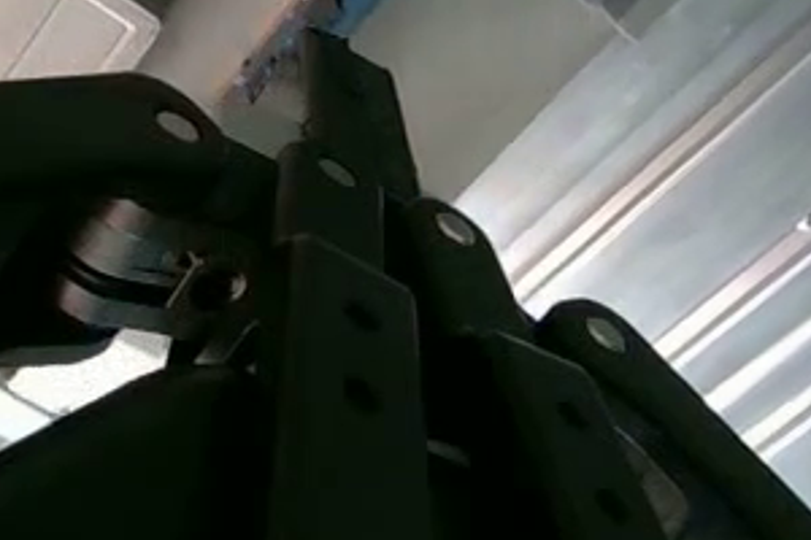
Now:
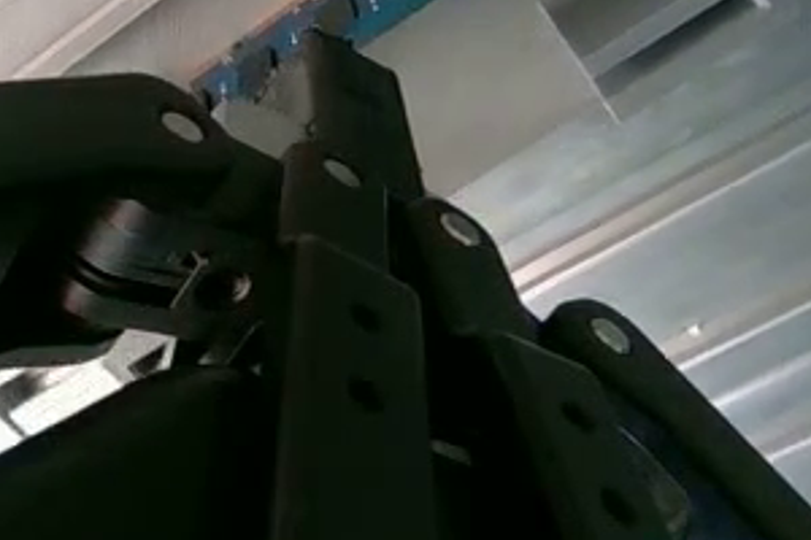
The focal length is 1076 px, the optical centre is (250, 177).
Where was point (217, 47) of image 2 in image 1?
[229, 69]
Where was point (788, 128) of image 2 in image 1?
out of view
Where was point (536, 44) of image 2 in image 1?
out of view
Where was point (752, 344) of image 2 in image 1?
out of view
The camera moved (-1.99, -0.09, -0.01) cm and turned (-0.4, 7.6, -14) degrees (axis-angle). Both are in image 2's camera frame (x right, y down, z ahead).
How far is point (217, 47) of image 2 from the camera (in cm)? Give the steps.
Same point in image 1: (229, 69)
Lens distortion: small
Without the rotation = (229, 69) rotated by (0.4, -7.6, 14) degrees = (115, 41)
Disparity in x = 115 - 217 = -102 px
Pixels from centre = 115 - 250 = -135 px
Depth = (focal length * move right - pixels from centre * move ahead) / disparity = (1076 * (-1.99) - (-135) * (-0.01)) / (-102) = (-2141.24 - 1.35) / (-102) = -2142.59 / (-102) = 21.0 cm
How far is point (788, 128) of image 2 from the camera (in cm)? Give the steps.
Same point in image 1: out of view, so can't triangulate
Depth by eye: about 22.0 cm
